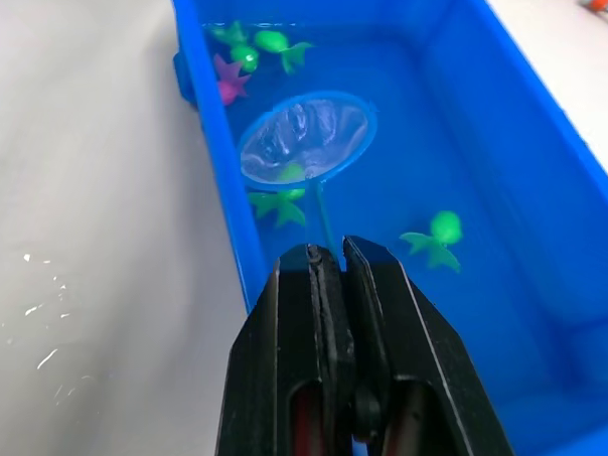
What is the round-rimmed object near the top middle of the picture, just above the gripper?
A small net
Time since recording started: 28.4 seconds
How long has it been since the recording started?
It has been 28.4 seconds since the recording started.
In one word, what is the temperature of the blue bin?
Unknown
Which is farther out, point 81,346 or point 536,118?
point 536,118
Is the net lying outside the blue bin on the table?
No, it's inside the bin.
